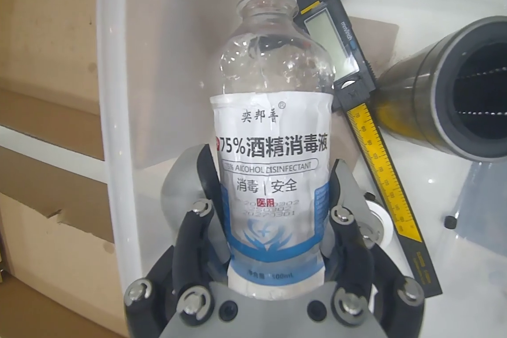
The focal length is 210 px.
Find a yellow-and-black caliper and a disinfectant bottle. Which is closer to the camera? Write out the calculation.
Yellow-and-black caliper: pixel (377, 167), depth ≈ 14.0 cm
Disinfectant bottle: pixel (270, 95), depth ≈ 8.3 cm
Depths: 8.3 < 14.0
Answer: disinfectant bottle
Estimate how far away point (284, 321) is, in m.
0.056
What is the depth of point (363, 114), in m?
0.133
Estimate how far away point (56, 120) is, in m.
0.149
